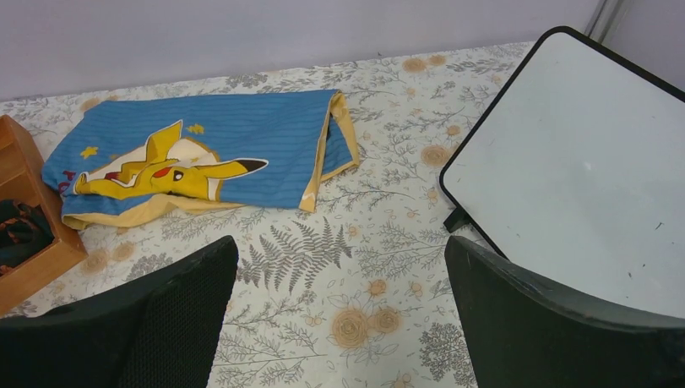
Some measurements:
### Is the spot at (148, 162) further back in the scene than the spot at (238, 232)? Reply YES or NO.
YES.

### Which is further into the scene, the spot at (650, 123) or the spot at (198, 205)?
The spot at (198, 205).

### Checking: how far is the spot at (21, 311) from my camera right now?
About 471 millimetres.

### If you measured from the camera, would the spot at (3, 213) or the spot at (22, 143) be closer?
The spot at (3, 213).

